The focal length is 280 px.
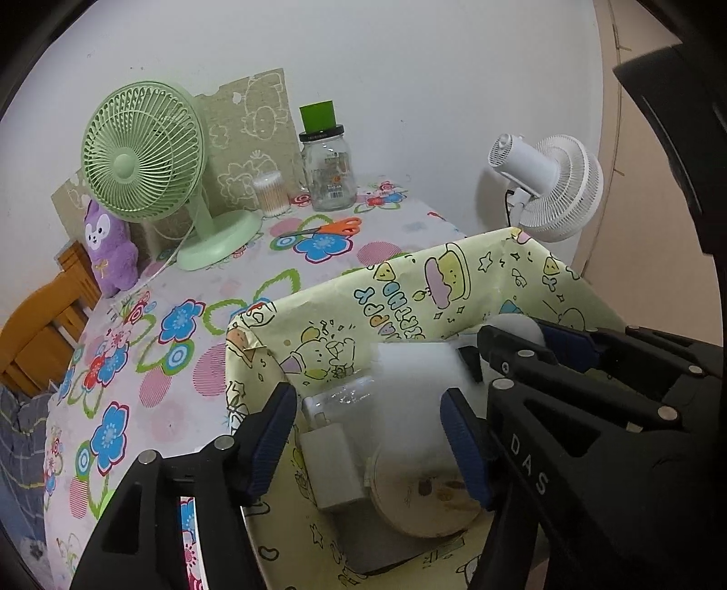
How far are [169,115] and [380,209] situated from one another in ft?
1.140

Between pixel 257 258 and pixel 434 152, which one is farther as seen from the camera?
pixel 434 152

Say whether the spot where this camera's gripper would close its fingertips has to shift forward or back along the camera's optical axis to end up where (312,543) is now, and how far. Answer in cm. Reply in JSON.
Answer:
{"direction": "back", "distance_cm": 4.3}

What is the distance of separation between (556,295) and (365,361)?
13.3 centimetres

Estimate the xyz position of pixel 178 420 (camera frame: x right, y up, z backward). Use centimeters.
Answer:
(-17.6, -9.7, -20.6)

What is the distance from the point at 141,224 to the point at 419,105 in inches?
25.97

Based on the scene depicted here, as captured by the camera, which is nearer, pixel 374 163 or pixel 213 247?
pixel 213 247

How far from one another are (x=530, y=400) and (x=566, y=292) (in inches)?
4.24

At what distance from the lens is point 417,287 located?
0.164 m

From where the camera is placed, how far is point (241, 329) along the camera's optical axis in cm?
13.8

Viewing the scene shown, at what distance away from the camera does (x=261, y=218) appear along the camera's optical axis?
0.478 metres

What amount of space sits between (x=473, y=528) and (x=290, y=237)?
41.3 centimetres

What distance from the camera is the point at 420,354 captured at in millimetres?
162

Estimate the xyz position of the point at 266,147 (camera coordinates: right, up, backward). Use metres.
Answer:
(-0.198, 0.335, -0.453)

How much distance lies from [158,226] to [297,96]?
39.3 centimetres

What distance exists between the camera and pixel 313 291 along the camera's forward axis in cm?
14.5

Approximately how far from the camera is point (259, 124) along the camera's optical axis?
415 millimetres

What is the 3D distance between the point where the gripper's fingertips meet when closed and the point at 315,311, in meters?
0.050

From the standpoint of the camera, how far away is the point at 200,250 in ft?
1.283

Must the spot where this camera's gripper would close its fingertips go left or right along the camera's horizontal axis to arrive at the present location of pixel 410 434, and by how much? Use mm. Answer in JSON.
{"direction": "right", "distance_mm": 23}

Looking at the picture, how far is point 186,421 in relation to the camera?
20.5 centimetres

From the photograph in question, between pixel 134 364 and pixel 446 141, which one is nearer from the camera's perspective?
pixel 134 364

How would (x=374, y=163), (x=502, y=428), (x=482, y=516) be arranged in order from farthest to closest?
1. (x=374, y=163)
2. (x=482, y=516)
3. (x=502, y=428)

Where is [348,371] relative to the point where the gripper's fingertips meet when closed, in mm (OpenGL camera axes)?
(-12, -2, -55)

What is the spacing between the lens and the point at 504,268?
183 mm

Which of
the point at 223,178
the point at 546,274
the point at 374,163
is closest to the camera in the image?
the point at 546,274

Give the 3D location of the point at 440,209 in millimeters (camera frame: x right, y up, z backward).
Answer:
(197, 285, -682)
